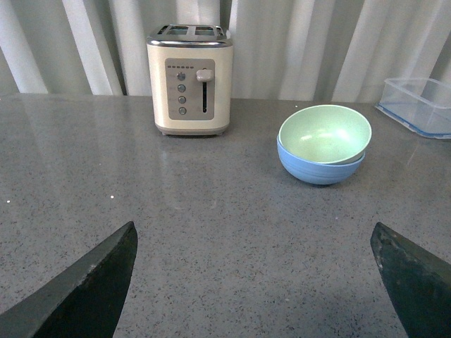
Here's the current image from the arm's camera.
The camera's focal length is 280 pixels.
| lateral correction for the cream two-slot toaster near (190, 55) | left |
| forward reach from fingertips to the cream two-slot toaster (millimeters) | 421 |
